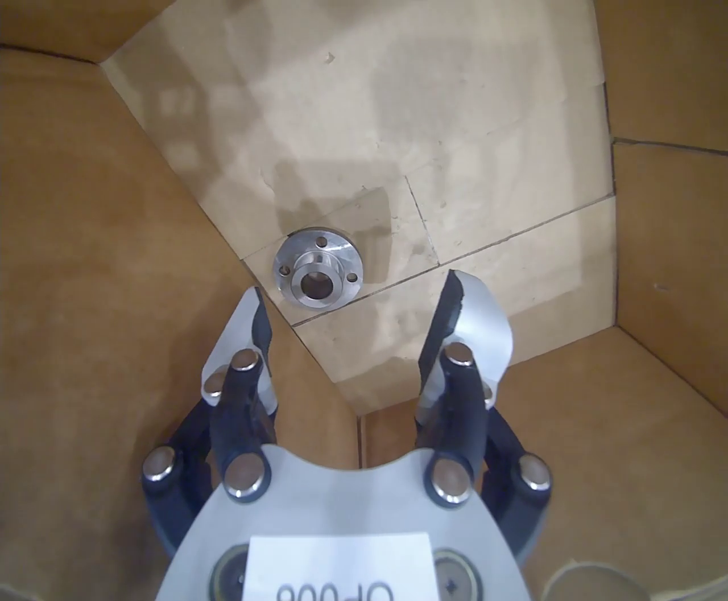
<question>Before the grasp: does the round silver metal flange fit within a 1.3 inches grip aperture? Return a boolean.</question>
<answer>false</answer>
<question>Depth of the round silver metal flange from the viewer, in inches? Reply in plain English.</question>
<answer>6.2 inches from the camera.</answer>
